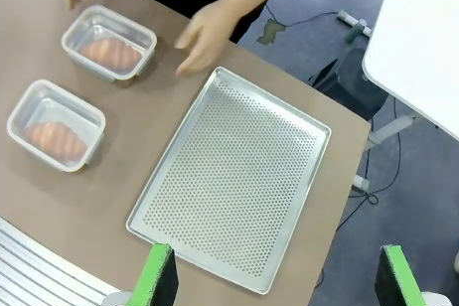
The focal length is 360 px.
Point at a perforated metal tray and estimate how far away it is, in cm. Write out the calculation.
Position in the image: (231, 175)
Edges: (168, 145), (300, 212)
Size in pixels = sqrt((300 - 168)^2 + (212 - 145)^2) = 148 px
Physical size: about 30.8 cm
Depth = focal length * physical size / size in pixels = 360 * 30.8 / 148 = 74.9 cm
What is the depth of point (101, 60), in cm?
67.4
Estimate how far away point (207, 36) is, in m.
0.649
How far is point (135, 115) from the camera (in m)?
0.704
